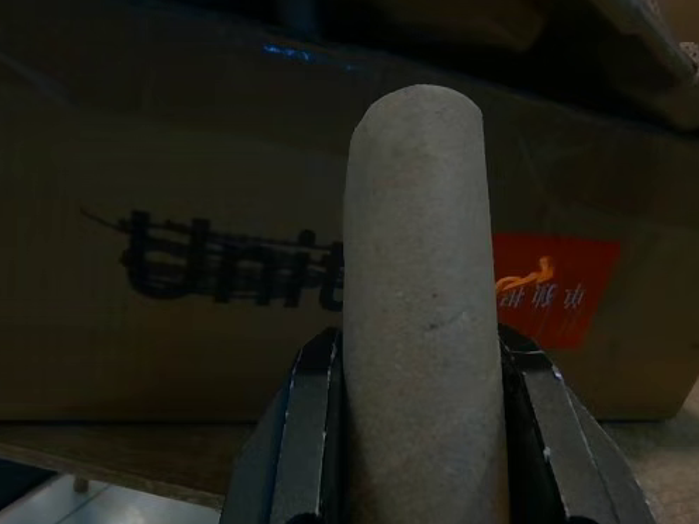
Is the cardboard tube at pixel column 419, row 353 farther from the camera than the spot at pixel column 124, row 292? no
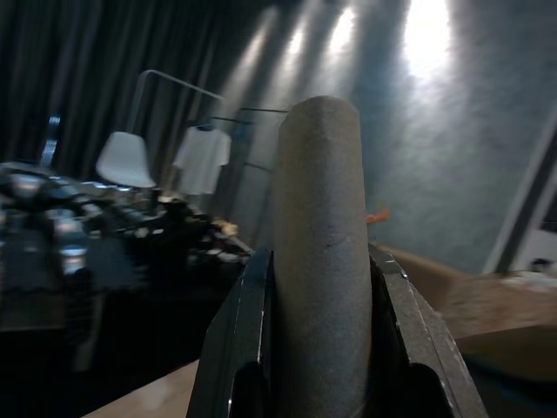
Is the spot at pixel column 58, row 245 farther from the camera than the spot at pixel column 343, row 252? yes
